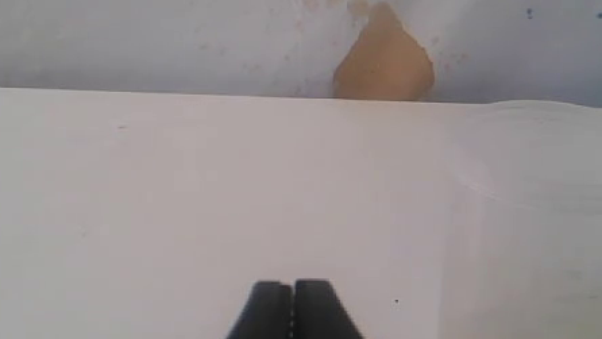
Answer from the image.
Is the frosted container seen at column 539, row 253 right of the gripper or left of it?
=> right
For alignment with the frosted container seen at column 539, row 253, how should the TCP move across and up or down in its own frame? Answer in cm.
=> 11.4 right and 8.0 down
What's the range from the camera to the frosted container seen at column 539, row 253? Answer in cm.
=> 29.9
